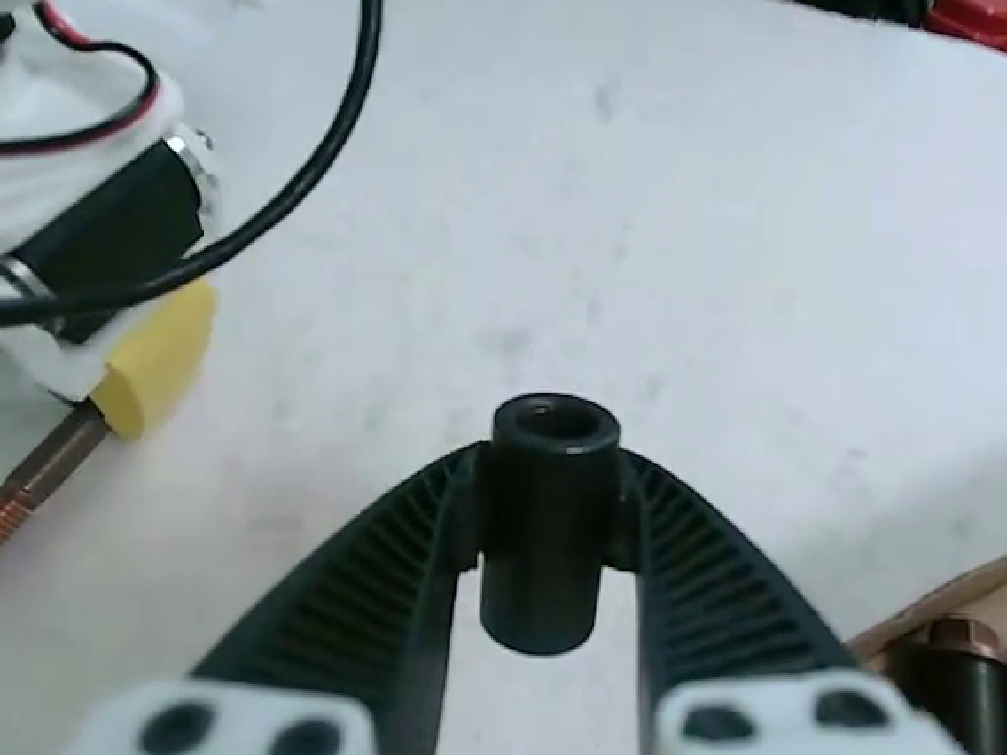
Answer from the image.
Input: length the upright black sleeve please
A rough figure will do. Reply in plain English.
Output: Lengthwise, the upright black sleeve comes in at around 0.04 m.
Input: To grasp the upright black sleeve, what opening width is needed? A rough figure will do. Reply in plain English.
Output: The estimated width of the upright black sleeve is 0.02 m.
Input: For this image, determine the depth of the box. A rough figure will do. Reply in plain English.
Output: The box appears at a camera distance of 0.22 m.
